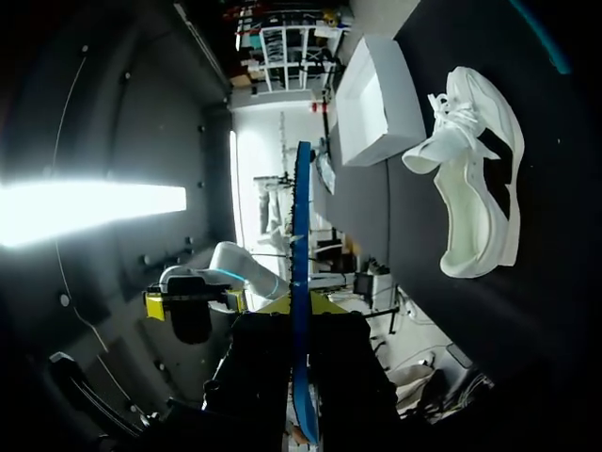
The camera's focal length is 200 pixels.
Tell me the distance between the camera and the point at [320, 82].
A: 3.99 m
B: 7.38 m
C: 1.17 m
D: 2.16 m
A
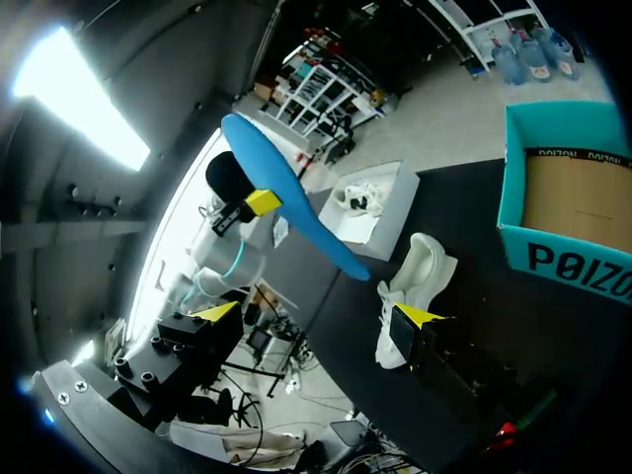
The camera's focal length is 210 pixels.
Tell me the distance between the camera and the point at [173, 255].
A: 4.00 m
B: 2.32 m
A
